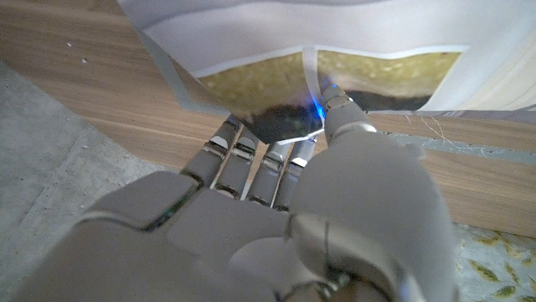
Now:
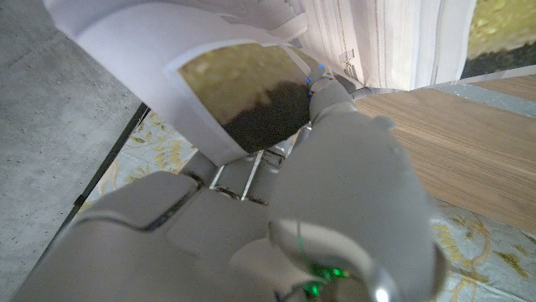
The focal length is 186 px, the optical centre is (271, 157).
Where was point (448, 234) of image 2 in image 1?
out of view
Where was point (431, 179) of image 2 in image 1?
out of view
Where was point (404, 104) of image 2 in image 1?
out of view
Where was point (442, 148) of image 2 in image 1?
out of view
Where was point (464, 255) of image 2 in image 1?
out of view
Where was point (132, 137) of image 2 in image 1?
hidden
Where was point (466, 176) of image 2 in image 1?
out of view
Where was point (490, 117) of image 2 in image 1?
out of view
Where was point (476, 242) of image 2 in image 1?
out of view
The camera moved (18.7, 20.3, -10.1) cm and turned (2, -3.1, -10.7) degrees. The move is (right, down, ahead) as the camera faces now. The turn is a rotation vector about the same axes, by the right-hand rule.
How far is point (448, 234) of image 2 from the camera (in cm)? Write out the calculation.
Same point in image 1: out of view, so can't triangulate
Estimated depth ≈ 39.4 cm
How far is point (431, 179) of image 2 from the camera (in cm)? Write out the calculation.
Same point in image 1: out of view, so can't triangulate
Estimated depth ≈ 41.3 cm
